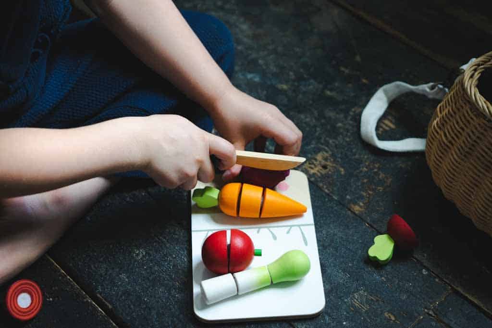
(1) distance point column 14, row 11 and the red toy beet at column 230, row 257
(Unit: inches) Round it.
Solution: 14 inches.
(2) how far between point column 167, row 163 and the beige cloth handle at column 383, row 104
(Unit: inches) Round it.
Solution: 14 inches.
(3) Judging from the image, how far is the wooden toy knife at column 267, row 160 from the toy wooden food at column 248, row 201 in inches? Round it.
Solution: 2 inches.
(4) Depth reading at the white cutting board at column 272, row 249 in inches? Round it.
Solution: 35 inches.
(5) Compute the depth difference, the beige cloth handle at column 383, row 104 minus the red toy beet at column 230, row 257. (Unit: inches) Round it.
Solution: 9 inches.
